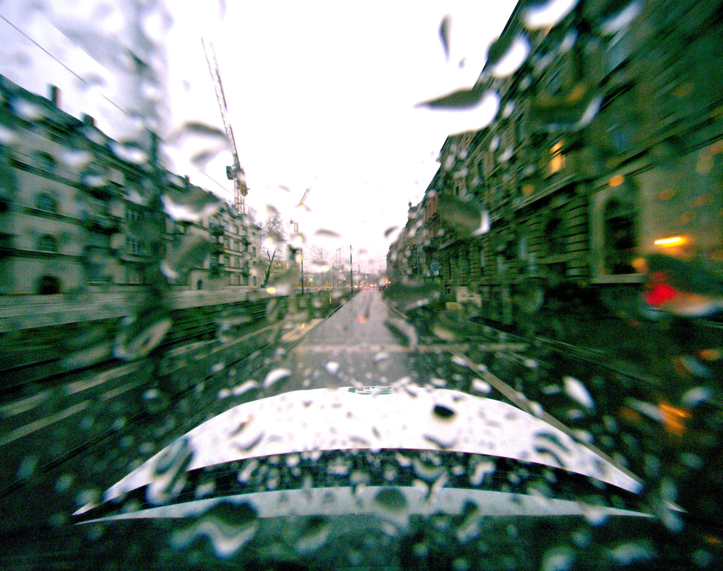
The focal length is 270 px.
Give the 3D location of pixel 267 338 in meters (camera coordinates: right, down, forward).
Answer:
(-2.42, 1.33, 6.63)

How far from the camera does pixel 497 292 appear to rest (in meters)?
22.5

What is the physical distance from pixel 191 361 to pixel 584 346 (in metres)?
8.04

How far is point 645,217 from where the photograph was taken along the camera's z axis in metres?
10.2

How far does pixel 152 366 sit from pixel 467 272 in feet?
96.9

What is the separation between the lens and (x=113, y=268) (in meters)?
26.6

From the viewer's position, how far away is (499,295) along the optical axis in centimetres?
2220

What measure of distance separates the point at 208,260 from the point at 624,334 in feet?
156

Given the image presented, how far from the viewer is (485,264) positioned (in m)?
24.4

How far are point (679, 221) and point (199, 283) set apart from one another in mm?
47211

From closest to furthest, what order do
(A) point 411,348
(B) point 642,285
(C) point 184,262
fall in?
(A) point 411,348
(B) point 642,285
(C) point 184,262

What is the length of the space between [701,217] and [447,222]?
11.9 metres

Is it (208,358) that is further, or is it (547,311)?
(547,311)

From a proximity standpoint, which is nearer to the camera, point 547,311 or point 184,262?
point 547,311

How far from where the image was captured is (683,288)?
8.66m

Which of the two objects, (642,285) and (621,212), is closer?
(642,285)

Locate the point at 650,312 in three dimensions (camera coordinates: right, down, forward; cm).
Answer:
(996, 99, 947)

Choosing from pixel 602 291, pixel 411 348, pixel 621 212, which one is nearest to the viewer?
pixel 411 348

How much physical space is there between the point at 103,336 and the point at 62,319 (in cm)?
490

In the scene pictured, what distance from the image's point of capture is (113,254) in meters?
26.3

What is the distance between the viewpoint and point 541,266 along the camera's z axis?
16.4 meters

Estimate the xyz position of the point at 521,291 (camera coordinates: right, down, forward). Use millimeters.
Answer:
(10649, 522, 18555)

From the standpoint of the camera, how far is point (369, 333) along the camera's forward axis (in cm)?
868
